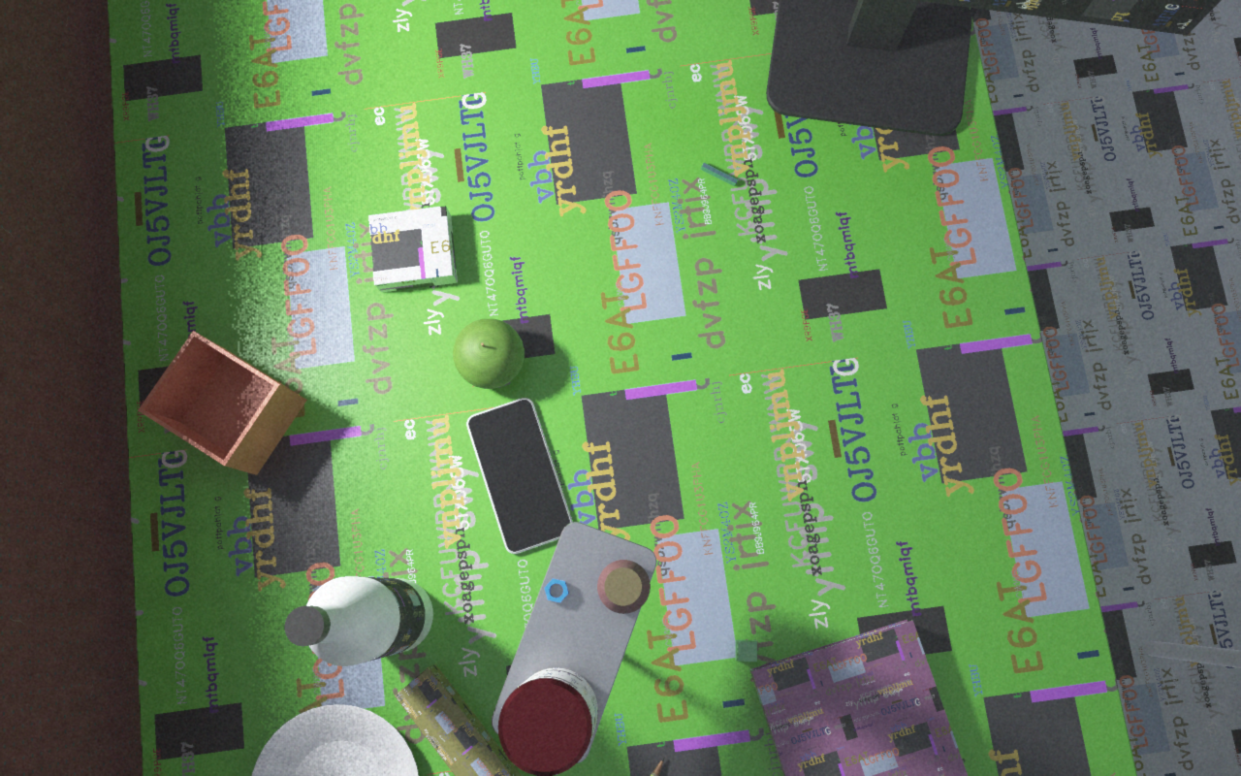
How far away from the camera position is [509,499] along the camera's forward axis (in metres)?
1.099

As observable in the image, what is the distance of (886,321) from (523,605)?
494 millimetres

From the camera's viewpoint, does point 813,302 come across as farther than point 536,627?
Yes

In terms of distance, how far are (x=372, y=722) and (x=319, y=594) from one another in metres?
0.226

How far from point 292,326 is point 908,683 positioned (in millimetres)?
750

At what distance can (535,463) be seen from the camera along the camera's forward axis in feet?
3.625

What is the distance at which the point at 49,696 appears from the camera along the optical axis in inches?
38.26

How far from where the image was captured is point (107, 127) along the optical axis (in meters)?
1.248

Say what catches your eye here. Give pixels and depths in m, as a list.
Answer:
- can [548,722]: 0.813 m

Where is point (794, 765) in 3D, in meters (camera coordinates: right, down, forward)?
(0.171, 0.371, 1.026)

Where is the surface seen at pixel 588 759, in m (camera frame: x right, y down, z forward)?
(-0.032, 0.375, 1.056)

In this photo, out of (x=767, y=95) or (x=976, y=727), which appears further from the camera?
(x=767, y=95)

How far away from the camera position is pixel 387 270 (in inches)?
44.29

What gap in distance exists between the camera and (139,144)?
119.2cm

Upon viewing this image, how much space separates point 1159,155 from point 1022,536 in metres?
1.408

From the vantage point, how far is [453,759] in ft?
3.351

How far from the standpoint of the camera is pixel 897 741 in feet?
3.374
